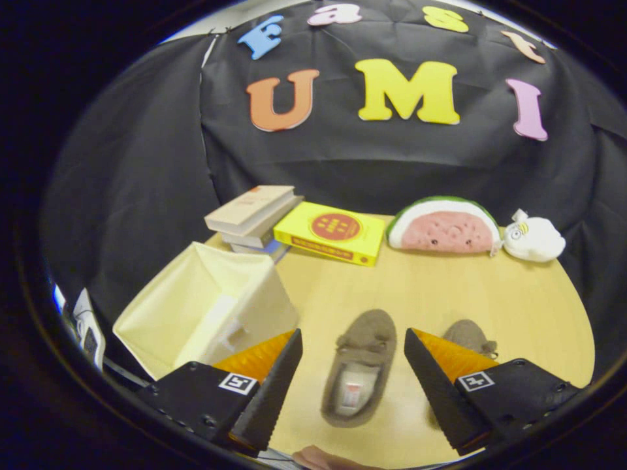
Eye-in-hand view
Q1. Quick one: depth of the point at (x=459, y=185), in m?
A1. approximately 0.604 m

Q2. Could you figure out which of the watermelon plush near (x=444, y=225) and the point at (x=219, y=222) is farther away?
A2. the point at (x=219, y=222)

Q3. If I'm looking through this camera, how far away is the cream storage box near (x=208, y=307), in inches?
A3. approximately 14.9 in

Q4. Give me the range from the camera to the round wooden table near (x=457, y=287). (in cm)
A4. approximately 35.3 cm

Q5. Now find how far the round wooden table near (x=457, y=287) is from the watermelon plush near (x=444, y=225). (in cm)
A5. approximately 17.0 cm

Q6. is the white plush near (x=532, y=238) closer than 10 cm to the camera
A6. no

